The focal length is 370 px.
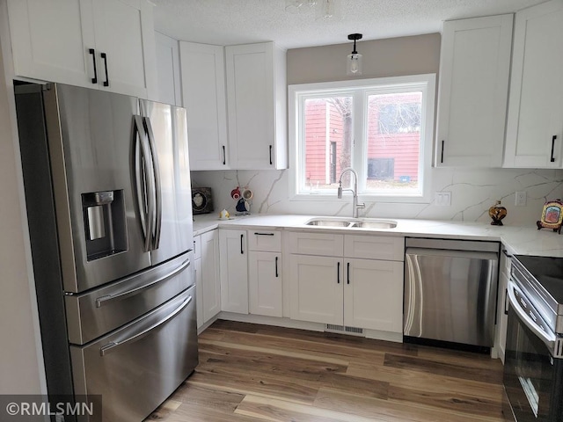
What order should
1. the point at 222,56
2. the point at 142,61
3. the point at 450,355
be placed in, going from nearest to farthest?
the point at 142,61, the point at 450,355, the point at 222,56

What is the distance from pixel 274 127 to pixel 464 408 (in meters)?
2.42

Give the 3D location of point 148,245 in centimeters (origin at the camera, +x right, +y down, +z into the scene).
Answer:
(-71, 18, 199)

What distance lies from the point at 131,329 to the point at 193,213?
181 cm

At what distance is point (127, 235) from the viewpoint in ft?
6.15

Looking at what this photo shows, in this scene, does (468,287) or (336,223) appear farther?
(336,223)

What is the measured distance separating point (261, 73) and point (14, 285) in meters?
2.39

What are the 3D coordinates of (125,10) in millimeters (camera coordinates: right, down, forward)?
(-893, -1145, 2139)

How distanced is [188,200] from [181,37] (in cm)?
148

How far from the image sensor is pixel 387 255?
2.79 meters

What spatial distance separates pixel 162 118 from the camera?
2.07m

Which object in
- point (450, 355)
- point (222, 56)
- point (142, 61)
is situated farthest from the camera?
point (222, 56)

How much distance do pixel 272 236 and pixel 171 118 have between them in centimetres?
131

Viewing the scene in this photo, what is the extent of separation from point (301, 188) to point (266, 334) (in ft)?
4.56

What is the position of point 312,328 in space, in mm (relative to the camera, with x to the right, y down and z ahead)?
(262, 986, 3137)

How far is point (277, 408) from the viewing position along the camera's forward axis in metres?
2.18

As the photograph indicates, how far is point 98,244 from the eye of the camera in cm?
182

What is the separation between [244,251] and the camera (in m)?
3.15

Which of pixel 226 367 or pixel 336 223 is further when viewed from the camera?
pixel 336 223

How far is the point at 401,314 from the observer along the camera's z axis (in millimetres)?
2820

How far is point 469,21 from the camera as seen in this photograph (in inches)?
105

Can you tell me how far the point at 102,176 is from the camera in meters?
1.70
